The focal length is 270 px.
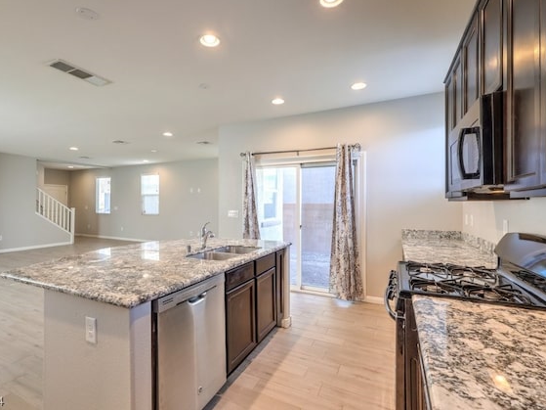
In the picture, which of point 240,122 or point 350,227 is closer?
point 350,227

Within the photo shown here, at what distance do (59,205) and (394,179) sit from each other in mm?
10088

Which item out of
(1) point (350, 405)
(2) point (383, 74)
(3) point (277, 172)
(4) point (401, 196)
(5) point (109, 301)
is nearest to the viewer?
(5) point (109, 301)

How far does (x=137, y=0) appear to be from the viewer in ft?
5.85

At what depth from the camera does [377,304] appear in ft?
12.2

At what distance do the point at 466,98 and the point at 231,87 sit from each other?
2.34m

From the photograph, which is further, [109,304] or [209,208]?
[209,208]

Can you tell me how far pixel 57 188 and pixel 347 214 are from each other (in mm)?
11503

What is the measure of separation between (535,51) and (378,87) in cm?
254

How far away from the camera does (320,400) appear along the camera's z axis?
1.93m

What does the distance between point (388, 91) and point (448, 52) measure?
87cm

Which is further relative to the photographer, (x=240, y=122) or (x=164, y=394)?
(x=240, y=122)

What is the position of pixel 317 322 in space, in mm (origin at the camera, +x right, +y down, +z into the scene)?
(510, 1346, 3170)

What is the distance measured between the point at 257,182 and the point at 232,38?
2484 mm

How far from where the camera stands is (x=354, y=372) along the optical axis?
2.26 metres

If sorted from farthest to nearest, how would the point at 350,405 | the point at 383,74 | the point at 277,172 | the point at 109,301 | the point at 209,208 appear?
the point at 209,208, the point at 277,172, the point at 383,74, the point at 350,405, the point at 109,301

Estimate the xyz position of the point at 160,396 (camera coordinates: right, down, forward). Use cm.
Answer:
(-59, 100, 140)

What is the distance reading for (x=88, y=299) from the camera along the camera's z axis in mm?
1362

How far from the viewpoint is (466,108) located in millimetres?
1733

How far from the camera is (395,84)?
3232 millimetres

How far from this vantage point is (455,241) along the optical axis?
11.0 ft

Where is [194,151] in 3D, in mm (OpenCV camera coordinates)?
(-2053, -1404, 7058)

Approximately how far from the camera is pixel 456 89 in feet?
6.64
